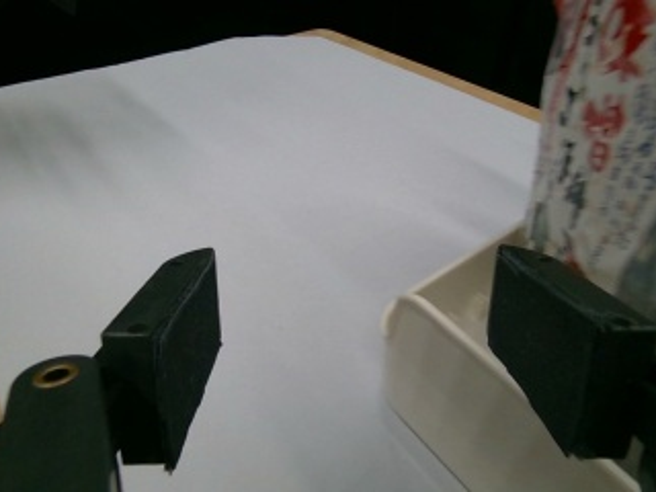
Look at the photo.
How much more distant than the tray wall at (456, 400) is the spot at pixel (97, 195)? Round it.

My estimate is 19 cm.

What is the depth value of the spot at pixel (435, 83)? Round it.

About 54 cm.

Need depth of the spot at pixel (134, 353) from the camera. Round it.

It's 7 cm away.

